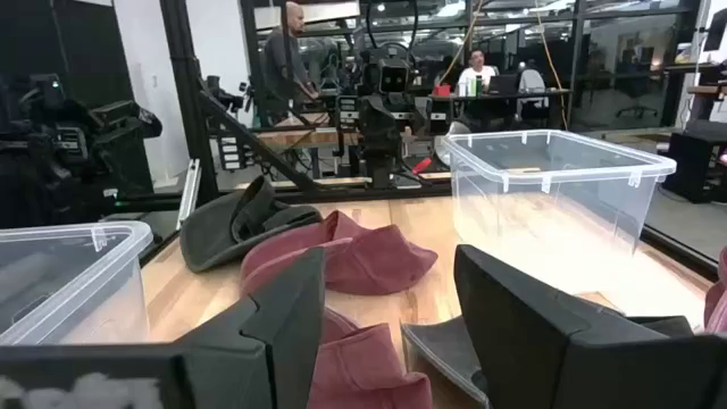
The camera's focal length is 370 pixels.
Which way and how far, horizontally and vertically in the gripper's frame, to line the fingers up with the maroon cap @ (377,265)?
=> right by 0.6 cm, then down by 16.6 cm
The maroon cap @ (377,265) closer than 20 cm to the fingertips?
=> no
